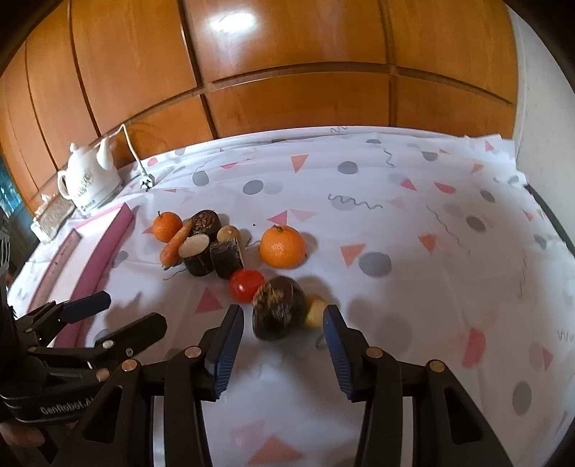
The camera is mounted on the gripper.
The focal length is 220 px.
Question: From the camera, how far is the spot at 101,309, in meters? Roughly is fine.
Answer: roughly 0.15 meters

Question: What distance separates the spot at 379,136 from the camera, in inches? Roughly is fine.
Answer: roughly 14 inches

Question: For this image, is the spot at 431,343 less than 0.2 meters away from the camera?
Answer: yep

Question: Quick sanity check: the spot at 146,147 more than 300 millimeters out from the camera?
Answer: yep

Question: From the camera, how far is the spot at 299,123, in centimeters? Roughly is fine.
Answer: roughly 40 centimeters

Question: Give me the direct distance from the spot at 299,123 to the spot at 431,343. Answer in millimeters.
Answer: roughly 433 millimeters

